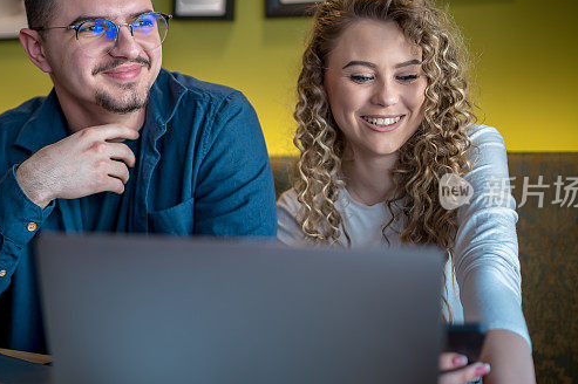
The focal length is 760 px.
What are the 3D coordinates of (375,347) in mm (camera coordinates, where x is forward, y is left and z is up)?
(553, -62, -111)

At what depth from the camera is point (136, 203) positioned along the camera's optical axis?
4.67 ft

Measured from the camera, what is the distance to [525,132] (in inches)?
85.2

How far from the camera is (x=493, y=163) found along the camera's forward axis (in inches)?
62.0

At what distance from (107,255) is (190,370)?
4.3 inches

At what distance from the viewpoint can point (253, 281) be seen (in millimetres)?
562

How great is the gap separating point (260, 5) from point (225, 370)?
1.92m

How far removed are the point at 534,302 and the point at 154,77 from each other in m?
1.05

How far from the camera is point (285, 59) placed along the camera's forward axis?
2359 mm

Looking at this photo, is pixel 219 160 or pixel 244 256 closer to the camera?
pixel 244 256

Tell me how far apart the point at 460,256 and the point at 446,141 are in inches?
14.2

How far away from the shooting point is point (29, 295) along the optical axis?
143 centimetres

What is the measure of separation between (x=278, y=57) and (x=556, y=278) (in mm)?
1038

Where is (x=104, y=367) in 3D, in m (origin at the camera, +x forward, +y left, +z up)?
(0.61, 0.15, -0.14)

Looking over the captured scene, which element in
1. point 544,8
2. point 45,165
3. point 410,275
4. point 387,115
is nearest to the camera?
point 410,275

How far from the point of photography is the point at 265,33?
2.37 metres

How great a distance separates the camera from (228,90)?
1.56m

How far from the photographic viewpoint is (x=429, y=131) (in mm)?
1628

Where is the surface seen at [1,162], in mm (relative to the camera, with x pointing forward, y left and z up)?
(1466, 566, 59)

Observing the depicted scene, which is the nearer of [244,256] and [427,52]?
[244,256]

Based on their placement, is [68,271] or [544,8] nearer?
[68,271]

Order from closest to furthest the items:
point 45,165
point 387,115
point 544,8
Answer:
point 45,165 → point 387,115 → point 544,8

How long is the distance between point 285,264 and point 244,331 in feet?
0.21
